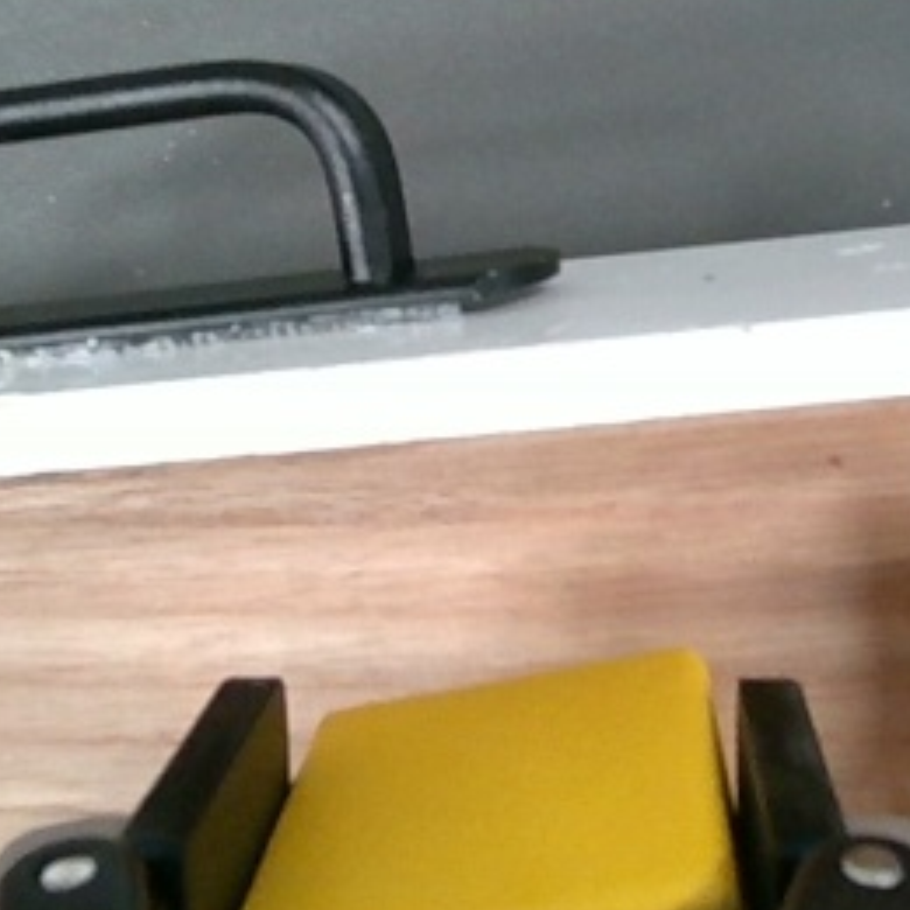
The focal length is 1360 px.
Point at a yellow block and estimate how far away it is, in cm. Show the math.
Position in the image: (474, 876)
Edge pixels: (253, 887), (736, 887)
Span in the image = 736 - 253 = 483 px
Physical span ≈ 4.7 cm
Depth = focal length · physical span / span in the image = 1360 · 4.7 / 483 = 13.2 cm
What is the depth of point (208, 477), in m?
0.213
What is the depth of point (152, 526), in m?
0.214
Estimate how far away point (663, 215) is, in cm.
32.1
